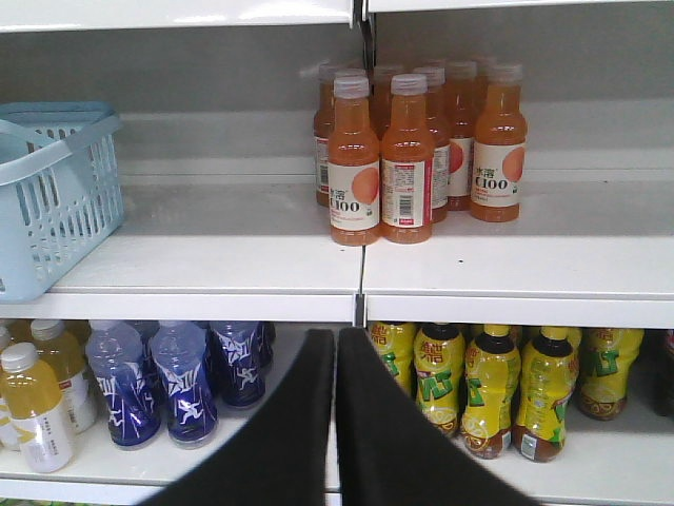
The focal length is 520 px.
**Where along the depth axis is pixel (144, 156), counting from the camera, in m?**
roughly 0.871 m

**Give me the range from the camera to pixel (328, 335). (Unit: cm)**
roughly 11.5 cm

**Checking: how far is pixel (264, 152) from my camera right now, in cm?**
roughly 84.8 cm

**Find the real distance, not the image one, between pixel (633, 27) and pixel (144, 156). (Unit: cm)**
roughly 75.8 cm

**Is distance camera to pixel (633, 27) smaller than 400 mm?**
no

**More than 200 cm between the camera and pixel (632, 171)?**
no

